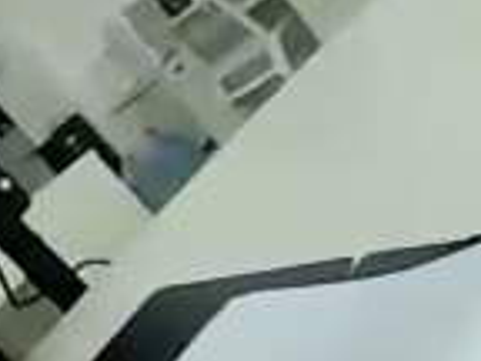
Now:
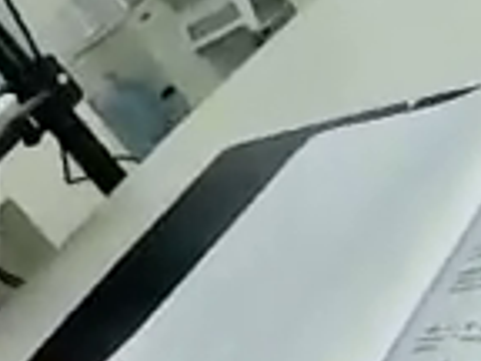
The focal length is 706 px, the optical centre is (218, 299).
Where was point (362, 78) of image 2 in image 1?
[314, 200]
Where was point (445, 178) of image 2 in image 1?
out of view
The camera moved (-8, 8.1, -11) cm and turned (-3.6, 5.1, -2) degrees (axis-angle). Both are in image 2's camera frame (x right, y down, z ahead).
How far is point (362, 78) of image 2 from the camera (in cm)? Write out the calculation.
Match in image 1: (314, 200)
Lens distortion: too large to triangulate
Depth ≈ 46.3 cm
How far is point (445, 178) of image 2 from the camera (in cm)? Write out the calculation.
Match in image 1: out of view, so can't triangulate
Depth ≈ 27.8 cm
